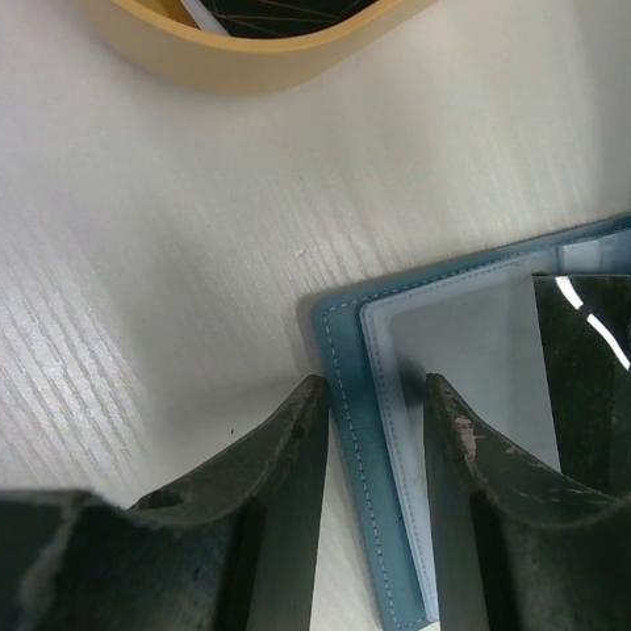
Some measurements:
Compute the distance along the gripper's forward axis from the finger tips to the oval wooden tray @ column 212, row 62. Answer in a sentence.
Looking down the gripper's axis, the fingertips are behind the oval wooden tray @ column 212, row 62 by 2.2 cm.
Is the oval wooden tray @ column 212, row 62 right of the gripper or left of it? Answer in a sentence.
To center on the oval wooden tray @ column 212, row 62, the arm must translate left.
